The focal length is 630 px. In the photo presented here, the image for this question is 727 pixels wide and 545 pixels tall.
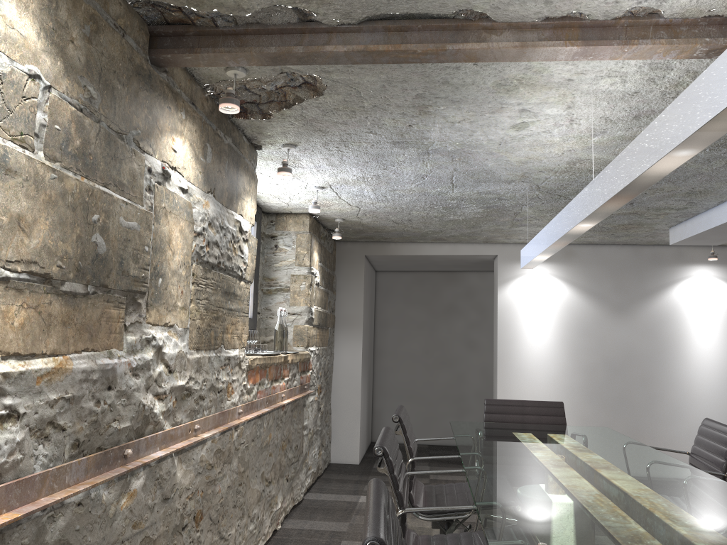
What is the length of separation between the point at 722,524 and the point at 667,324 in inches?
182

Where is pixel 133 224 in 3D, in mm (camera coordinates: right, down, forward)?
(-695, -145, 1899)

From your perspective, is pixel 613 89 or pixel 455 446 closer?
pixel 613 89

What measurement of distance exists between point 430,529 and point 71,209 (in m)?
3.20

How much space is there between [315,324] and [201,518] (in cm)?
261

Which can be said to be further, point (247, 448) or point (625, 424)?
point (625, 424)

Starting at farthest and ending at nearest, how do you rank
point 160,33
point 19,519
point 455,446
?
1. point 455,446
2. point 160,33
3. point 19,519

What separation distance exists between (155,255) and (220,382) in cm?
84

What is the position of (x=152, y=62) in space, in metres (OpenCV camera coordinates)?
(-0.69, -0.69, 2.08)

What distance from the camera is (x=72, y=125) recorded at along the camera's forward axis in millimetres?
1582

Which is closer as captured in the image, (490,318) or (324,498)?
(324,498)

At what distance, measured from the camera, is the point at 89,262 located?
5.44 ft

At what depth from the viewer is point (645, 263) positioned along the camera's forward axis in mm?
5946

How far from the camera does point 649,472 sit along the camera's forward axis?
7.64 feet

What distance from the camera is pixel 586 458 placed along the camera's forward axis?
103 inches

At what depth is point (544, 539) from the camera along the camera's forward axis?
1.49m

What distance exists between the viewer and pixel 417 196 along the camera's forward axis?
427 cm

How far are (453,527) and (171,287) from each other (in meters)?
1.66

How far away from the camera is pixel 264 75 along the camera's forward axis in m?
2.37

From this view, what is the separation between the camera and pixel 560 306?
598cm

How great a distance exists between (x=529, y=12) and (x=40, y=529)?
6.23ft

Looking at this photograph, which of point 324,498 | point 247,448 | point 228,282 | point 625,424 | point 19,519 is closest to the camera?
point 19,519

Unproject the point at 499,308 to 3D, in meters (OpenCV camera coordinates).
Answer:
(1.30, 0.34, 6.03)
